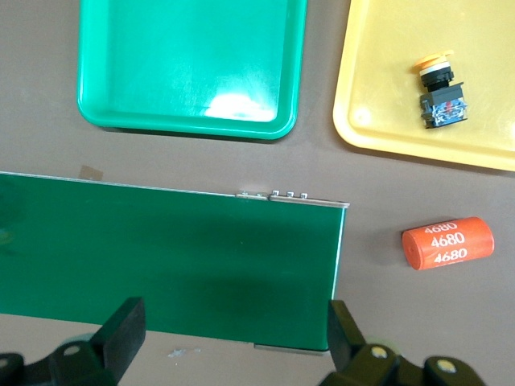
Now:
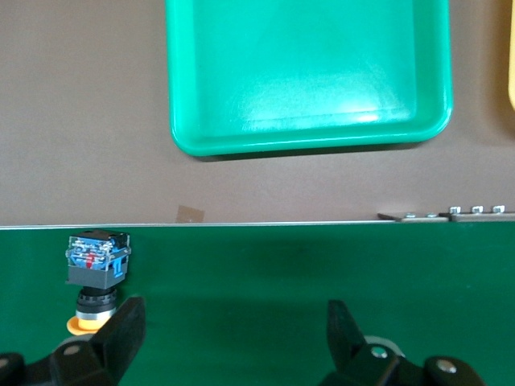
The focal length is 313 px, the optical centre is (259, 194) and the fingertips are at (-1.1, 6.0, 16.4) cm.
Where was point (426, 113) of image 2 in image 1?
[279, 118]
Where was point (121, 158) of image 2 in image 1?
[32, 117]
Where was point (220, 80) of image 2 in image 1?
[126, 64]
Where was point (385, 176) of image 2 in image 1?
[248, 162]
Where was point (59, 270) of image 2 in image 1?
out of view
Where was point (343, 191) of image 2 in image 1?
[215, 170]
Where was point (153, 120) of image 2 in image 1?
[65, 88]
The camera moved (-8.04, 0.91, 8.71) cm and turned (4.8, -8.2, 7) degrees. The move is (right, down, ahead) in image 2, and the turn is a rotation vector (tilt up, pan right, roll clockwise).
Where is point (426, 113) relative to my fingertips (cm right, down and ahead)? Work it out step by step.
Same point in image 1: (279, 118)
Lens distortion: small
With the camera's turn undone = (279, 118) rotated by (-4.8, 8.2, -7) degrees = (316, 140)
Shift in x = 316 - 426 = -110 px
Pixels from centre = 316 - 259 = 57 px
Depth = (focal length * move right - pixels from centre * move ahead) / shift = (313 * (-8.04) - 57 * 8.71) / (-110) = (-2516.52 - 496.47) / (-110) = -3012.99 / (-110) = 27.4 cm
Right of the camera: about 14.7 cm
Down from the camera: about -7.2 cm
From the fingertips = (right, down, depth) - fingertips = (14.7, -7.2, 27.4) - (-1.1, 6.0, 16.4) = (15.8, -13.2, 11.0) cm
Between the fingers? no
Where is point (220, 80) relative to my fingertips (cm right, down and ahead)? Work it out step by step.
Same point in image 1: (126, 64)
Lens distortion: small
With the camera's turn undone = (126, 64) rotated by (-4.8, 8.2, -7) degrees = (167, 112)
Shift in x = 167 - 220 = -53 px
Pixels from centre = 167 - 259 = -92 px
Depth = (focal length * move right - pixels from centre * move ahead) / shift = (313 * (-8.04) - (-92) * 8.71) / (-53) = (-2516.52 - (-801.32)) / (-53) = -1715.2 / (-53) = 32.4 cm
Right of the camera = (x - centre x) * depth / focal length = (220 - 259) * 32.4 / 313 = -4.0 cm
Down from the camera = (y - centre y) * depth / focal length = (80 - 194) * 32.4 / 313 = -11.8 cm
From the fingertips = (right, down, depth) - fingertips = (-4.0, -11.8, 32.4) - (-1.1, 6.0, 16.4) = (-2.9, -17.8, 16.0) cm
Between the fingers? no
